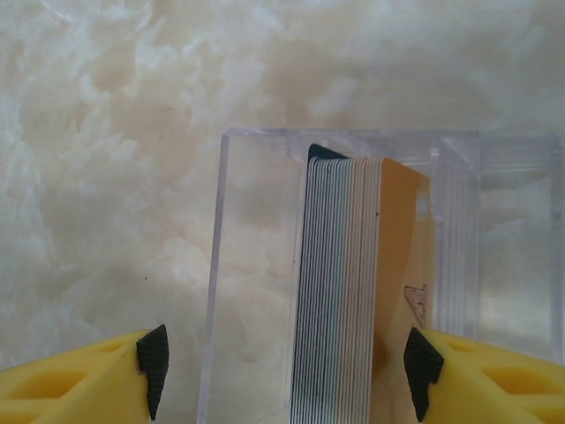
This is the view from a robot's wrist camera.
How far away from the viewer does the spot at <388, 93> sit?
6.4 inches
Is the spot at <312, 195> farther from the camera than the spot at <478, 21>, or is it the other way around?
the spot at <478, 21>
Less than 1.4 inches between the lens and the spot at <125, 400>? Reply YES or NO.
NO
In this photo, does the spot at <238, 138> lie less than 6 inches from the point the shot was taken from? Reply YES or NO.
NO
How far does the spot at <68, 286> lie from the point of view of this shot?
8.8 inches
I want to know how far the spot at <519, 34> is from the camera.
5.7 inches
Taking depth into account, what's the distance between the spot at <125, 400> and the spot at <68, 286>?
7.2 inches
